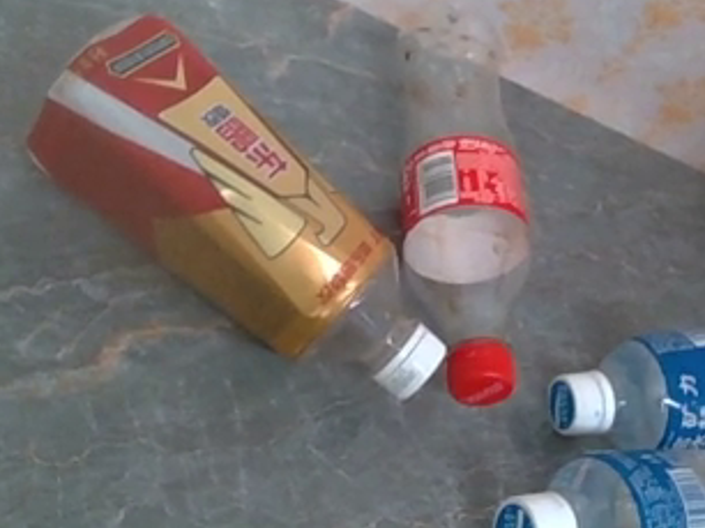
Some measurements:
Turned a quarter turn clockwise, would the brown bottle at [215, 220] sit above the red-label bottle at [461, 185] in the picture? Answer in JSON.
Answer:
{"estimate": "yes"}
With x increasing toward the image's left edge, which of the red-label bottle at [461, 185] or the brown bottle at [215, 220] has the larger x? Answer in JSON.
Answer:
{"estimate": "the brown bottle"}
If this photo were flipped top-to-bottom, on which side of centre would the red cap at [482, 376] be: left or right? Answer in JSON.
Answer:
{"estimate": "right"}
